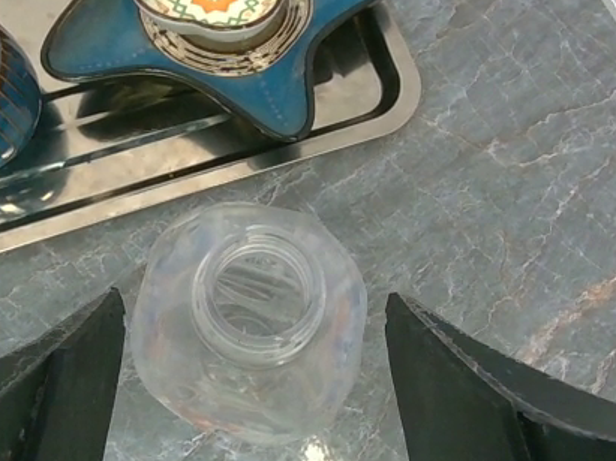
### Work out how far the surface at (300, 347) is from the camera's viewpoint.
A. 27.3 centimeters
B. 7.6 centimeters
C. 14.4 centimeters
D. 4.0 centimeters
C. 14.4 centimeters

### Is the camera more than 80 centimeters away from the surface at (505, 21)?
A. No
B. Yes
A. No

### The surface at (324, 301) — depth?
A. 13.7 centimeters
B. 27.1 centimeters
A. 13.7 centimeters

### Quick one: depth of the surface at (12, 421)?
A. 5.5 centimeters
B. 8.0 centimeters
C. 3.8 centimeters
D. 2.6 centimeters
B. 8.0 centimeters

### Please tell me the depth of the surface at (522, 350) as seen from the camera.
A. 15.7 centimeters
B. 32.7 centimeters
B. 32.7 centimeters

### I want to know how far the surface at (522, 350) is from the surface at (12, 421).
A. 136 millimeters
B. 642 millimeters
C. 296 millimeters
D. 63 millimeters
C. 296 millimeters

